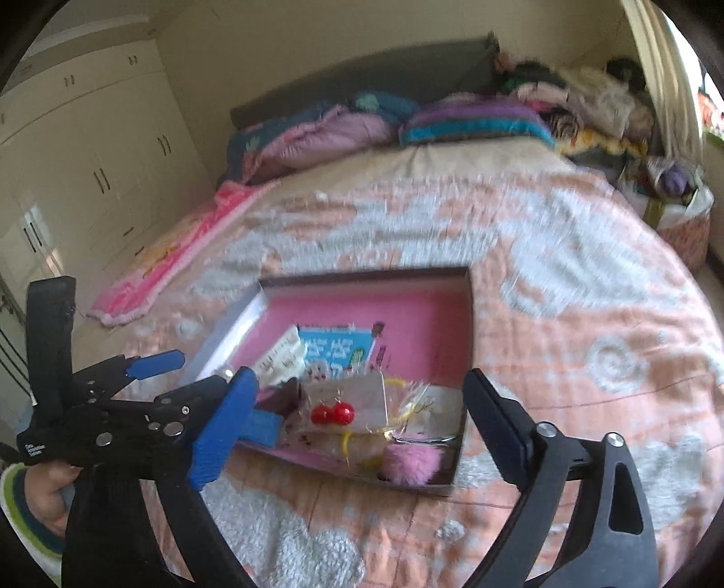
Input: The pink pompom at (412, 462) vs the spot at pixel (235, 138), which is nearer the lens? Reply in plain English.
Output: Between the pink pompom at (412, 462) and the spot at pixel (235, 138), the one more in the foreground is the pink pompom at (412, 462).
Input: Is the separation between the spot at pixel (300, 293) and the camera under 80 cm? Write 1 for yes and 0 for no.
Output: 1
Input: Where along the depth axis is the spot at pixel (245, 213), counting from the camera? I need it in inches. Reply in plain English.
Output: Along the camera's viewing axis, the spot at pixel (245, 213) is 36.3 in out.
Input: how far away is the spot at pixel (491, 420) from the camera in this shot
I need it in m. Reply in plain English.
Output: The camera sees the spot at pixel (491, 420) at a depth of 0.083 m.
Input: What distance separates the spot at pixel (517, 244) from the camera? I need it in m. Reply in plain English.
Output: From the viewpoint of this photo, the spot at pixel (517, 244) is 0.345 m away.
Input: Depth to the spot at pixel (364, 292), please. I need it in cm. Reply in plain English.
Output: The spot at pixel (364, 292) has a depth from the camera of 34.3 cm.
